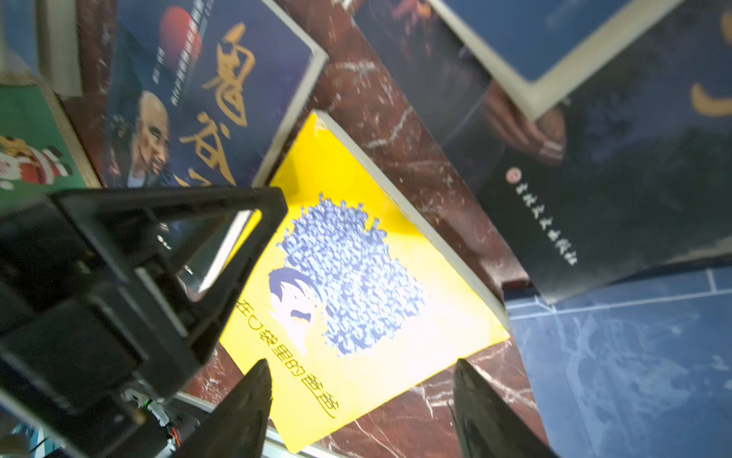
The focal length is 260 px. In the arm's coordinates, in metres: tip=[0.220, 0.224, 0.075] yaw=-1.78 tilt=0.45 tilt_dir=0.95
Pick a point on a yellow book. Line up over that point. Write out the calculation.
Yellow book: at (357, 277)
Where the gripper would land: (401, 295)
Offset right in the image ≈ -0.028 m
Offset up in the image ≈ 0.004 m
Image right, in the arm's axes = (cos(yaw), sin(yaw)) = (cos(-1.78), sin(-1.78)) = (-0.208, -0.978)
Image up, in the arm's axes = (-sin(yaw), cos(yaw)) = (0.978, -0.208)
Move = offset right × image right + offset up × image up = -0.028 × (-0.208, -0.978) + 0.004 × (0.978, -0.208) = (0.010, 0.027) m
New position = tip + move = (0.220, 0.224) + (0.010, 0.027) = (0.230, 0.251) m
Distance to move = √(0.010² + 0.027²) = 0.029 m
Already lined up (within 0.02 m)? 0.029 ≥ 0.02, so no
